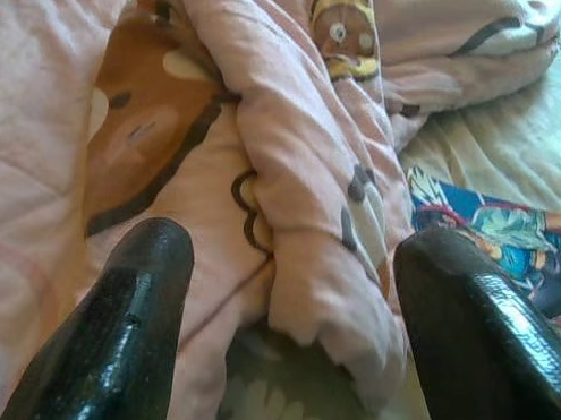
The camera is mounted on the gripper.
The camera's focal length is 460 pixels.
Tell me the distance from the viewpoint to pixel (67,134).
It's 0.267 metres away.
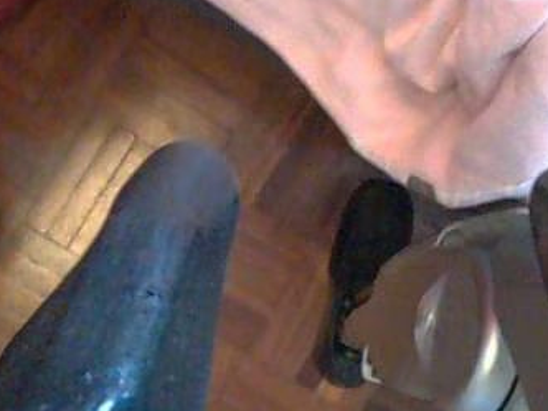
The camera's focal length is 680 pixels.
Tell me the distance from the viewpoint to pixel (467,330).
It's 0.267 metres away.
